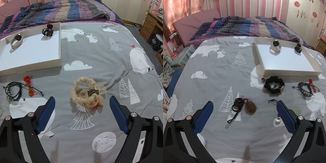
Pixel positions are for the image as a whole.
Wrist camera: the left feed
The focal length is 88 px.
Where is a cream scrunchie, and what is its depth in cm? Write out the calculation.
Location: (88, 92)
Edge pixels: (74, 87), (103, 97)
Span in the image = √((103 - 74)² + (97 - 87)²) = 31 px
Actual span ≈ 7.1 cm
Distance from the camera = focal length × actual span / span in the image = 88 × 7.1 / 31 = 20.2 cm
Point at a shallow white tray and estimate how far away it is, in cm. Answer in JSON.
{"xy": [24, 66], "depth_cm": 21.9}
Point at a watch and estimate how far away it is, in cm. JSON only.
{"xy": [17, 40], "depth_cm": 32.4}
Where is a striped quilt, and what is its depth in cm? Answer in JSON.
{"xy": [67, 8], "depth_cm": 114.3}
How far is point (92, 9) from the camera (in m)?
1.073
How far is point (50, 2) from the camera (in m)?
1.614
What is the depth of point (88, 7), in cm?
114.0
